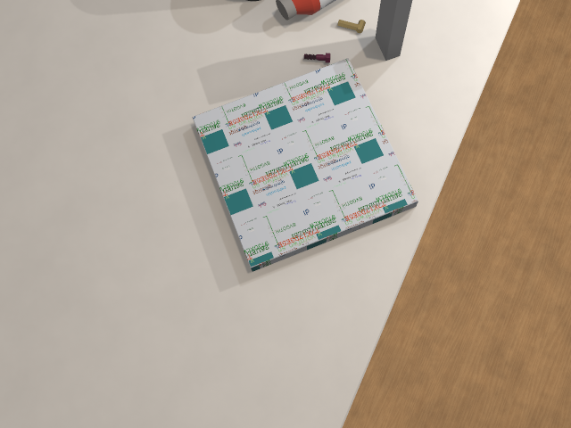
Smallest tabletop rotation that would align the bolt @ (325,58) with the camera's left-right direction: 5 deg
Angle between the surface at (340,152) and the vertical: 90 deg
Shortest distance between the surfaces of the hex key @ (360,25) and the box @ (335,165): 5.4 cm
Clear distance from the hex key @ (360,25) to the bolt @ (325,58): 4.4 cm
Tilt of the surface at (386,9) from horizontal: 90 deg
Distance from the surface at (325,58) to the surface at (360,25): 6.9 cm
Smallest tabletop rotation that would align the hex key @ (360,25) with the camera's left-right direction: 19 deg
